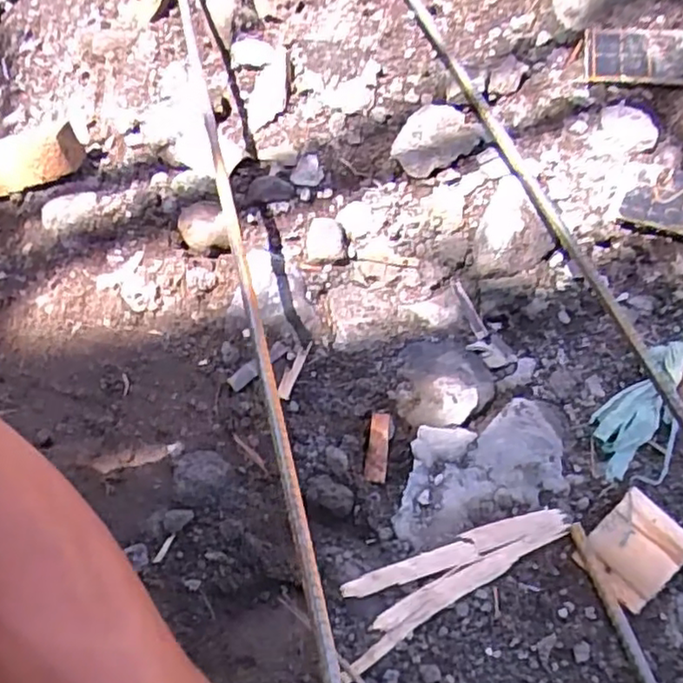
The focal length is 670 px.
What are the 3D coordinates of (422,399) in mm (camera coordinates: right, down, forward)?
(64, 46, 528)

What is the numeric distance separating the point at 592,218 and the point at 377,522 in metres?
0.34

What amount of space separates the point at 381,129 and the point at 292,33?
169 millimetres

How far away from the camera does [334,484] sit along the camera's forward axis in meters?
0.52

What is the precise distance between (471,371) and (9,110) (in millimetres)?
664

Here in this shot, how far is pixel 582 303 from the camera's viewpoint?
1.923 feet

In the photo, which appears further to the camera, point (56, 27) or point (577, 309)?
point (56, 27)

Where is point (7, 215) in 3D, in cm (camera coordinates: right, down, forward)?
(-35.3, -13.3, 70.8)

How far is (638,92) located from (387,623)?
1.787 feet

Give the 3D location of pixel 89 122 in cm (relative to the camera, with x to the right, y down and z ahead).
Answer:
(-28.4, -24.7, 75.6)

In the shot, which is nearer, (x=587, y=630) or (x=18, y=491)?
(x=18, y=491)

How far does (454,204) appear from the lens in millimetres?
633

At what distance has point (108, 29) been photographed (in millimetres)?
858

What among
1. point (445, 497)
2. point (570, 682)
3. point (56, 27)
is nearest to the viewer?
point (570, 682)

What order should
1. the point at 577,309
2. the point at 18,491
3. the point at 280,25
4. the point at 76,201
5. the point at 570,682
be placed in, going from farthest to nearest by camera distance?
the point at 280,25, the point at 76,201, the point at 577,309, the point at 570,682, the point at 18,491

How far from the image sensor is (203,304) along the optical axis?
598 mm

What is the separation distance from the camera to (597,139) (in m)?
0.64

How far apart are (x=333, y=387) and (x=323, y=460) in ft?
0.20

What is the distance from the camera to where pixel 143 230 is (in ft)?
2.11

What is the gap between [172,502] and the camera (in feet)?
1.66

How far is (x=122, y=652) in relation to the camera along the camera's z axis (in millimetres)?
281

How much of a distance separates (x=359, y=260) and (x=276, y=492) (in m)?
0.22

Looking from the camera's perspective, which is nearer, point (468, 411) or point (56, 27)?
point (468, 411)
